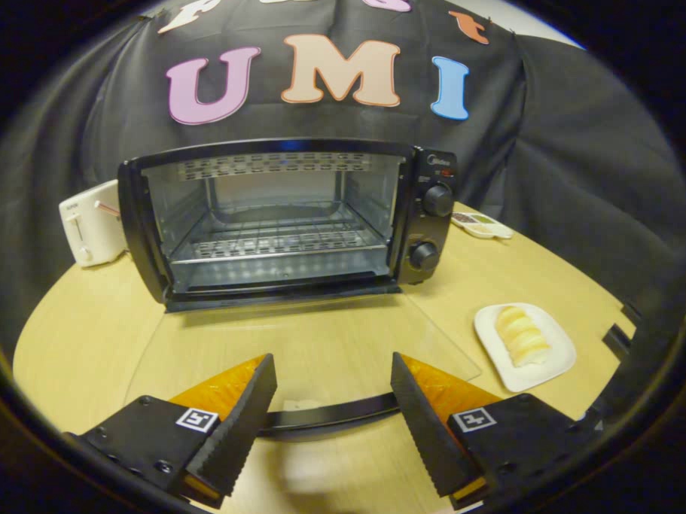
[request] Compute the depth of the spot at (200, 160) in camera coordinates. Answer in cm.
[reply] 17.6 centimetres
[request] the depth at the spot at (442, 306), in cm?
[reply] 30.1 centimetres
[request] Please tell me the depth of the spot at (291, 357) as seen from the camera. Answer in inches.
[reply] 8.6 inches
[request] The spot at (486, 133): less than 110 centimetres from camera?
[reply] yes
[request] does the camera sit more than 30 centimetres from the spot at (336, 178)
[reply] yes
